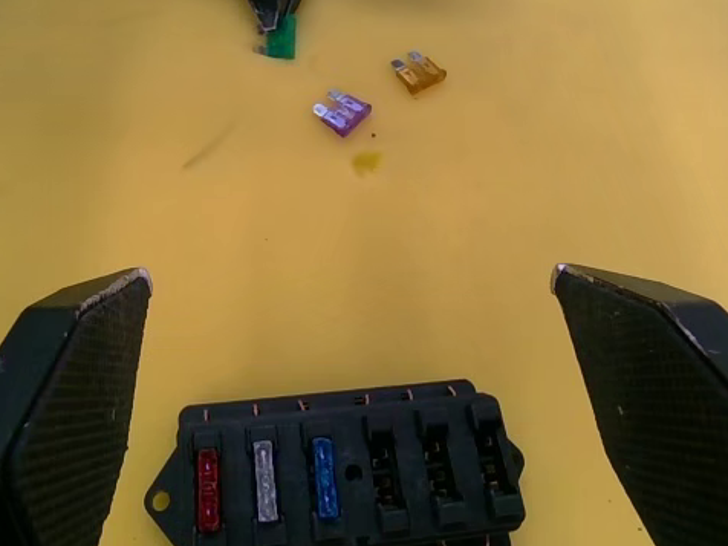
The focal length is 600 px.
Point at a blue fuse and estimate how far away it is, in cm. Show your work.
Pixel: (323, 477)
Edge pixels: (322, 437), (329, 521)
Size in pixels = sqrt((329 - 322)**2 + (521 - 437)**2) = 84 px
Physical size ~ 2.0 cm
Depth = focal length * physical size / size in pixels = 600 * 2.0 / 84 = 14.3 cm
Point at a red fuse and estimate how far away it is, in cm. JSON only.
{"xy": [208, 491], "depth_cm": 14.7}
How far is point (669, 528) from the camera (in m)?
0.074
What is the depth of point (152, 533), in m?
0.170
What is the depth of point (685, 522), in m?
0.071
